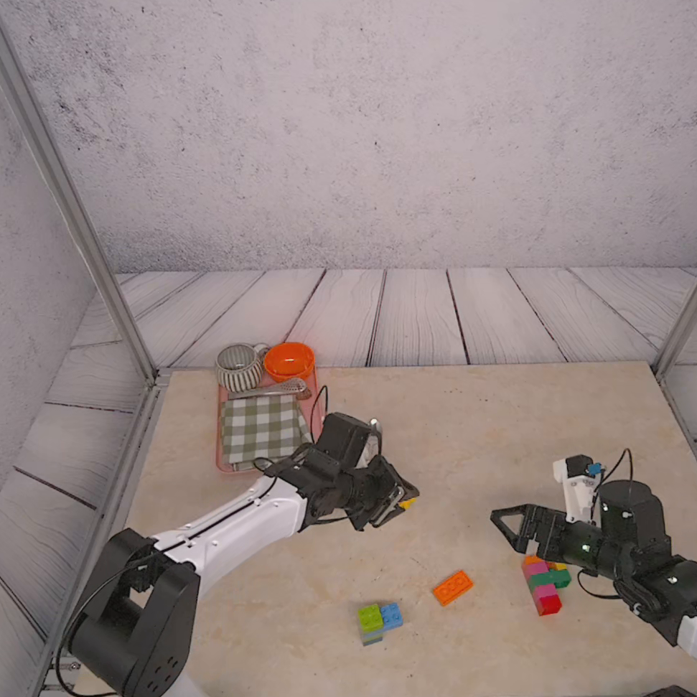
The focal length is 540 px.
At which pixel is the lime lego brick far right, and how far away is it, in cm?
(370, 616), 80.3 cm
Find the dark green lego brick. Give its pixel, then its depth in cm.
(553, 576), 89.1 cm
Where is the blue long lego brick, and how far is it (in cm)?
(392, 614), 82.5 cm
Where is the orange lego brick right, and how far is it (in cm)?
(452, 588), 90.2 cm
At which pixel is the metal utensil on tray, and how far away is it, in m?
(296, 388), 1.139 m
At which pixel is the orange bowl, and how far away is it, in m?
(286, 362), 1.206 m
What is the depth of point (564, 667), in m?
0.826
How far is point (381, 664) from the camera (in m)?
0.831
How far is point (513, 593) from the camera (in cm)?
89.7
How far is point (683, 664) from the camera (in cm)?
83.0
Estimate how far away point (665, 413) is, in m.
1.168
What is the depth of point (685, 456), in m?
1.082
